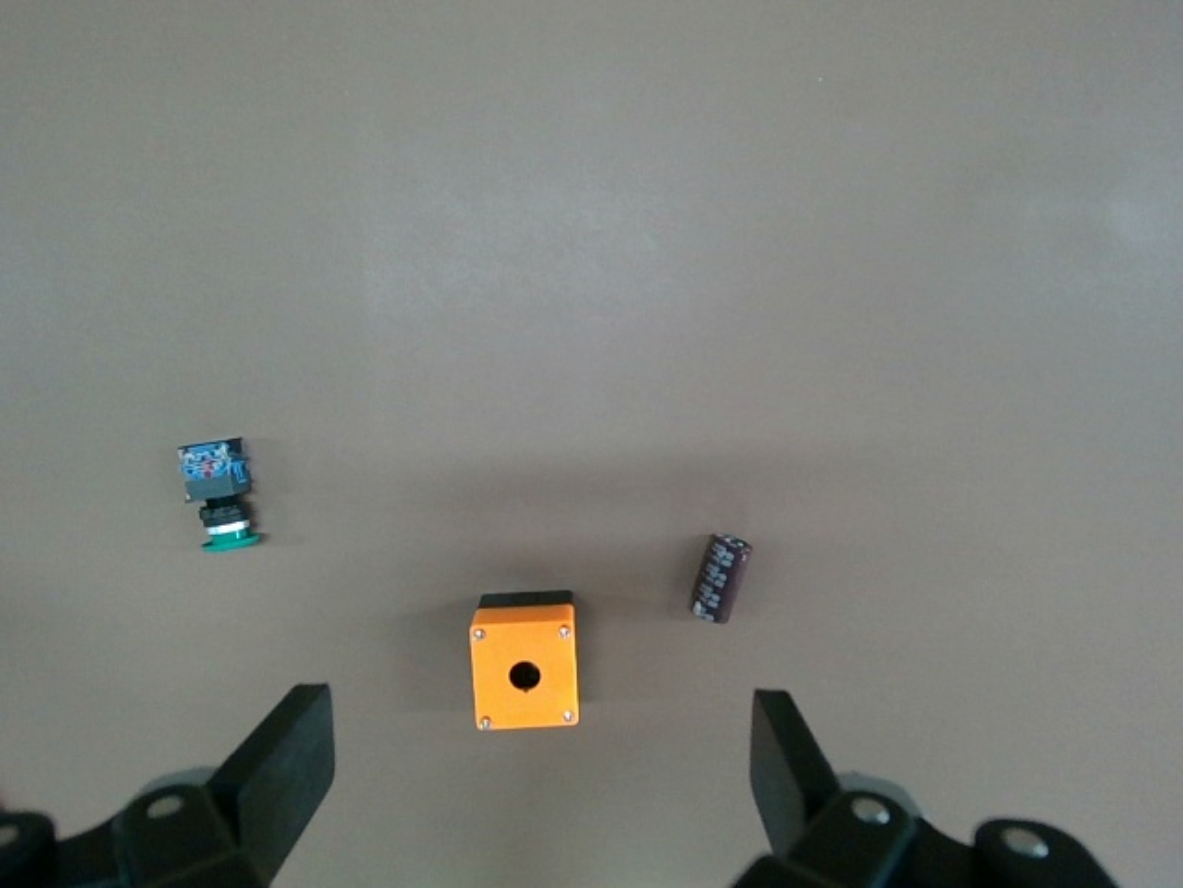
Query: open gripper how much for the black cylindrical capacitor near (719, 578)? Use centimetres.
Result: I'd put it at 3.3 cm.
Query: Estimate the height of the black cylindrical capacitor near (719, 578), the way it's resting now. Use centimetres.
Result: It stands 2.7 cm high.
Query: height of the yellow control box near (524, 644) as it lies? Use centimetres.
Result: It stands 6.2 cm high.
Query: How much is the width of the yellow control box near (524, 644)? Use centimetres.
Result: Best guess: 7.3 cm.
